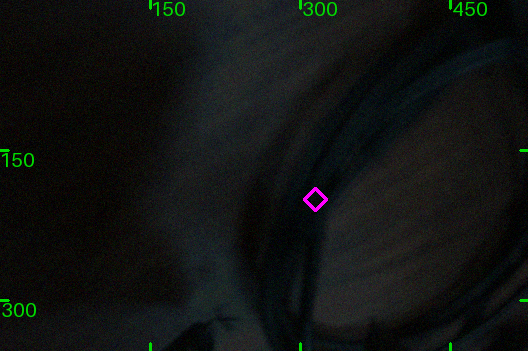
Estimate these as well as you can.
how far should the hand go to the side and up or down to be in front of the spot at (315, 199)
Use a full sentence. Before approaching the spot at (315, 199), the arm must first move 0.007 m to the right and 0.029 m up.
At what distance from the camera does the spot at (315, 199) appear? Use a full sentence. The camera sees the spot at (315, 199) at a depth of 0.103 m.
